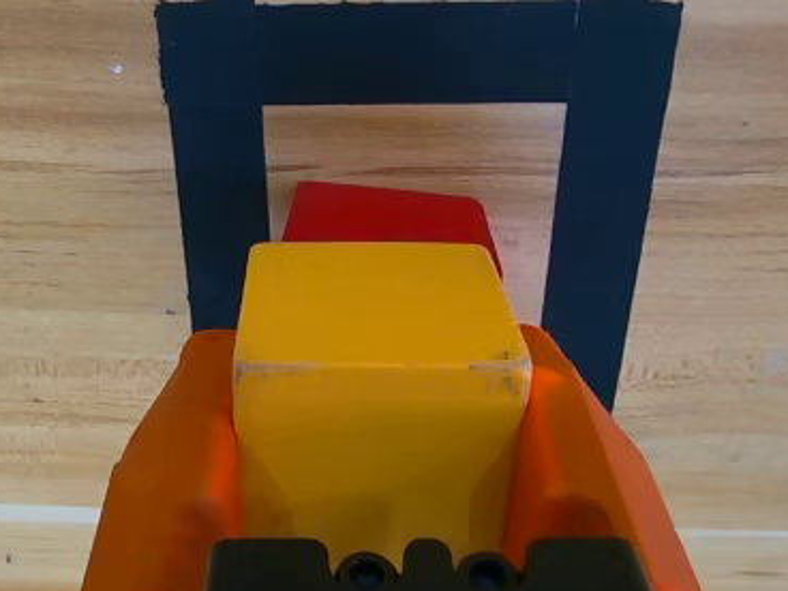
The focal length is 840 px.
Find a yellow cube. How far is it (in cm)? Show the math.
Pixel: (382, 377)
Opposite edges: (234, 403), (525, 403)
Size in the image = 525 - 234 = 291 px
Actual size: about 4.1 cm
Depth = focal length * actual size / size in the image = 840 * 4.1 / 291 = 11.8 cm
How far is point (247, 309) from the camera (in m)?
0.127
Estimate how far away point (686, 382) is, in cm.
19.7
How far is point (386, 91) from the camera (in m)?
0.171
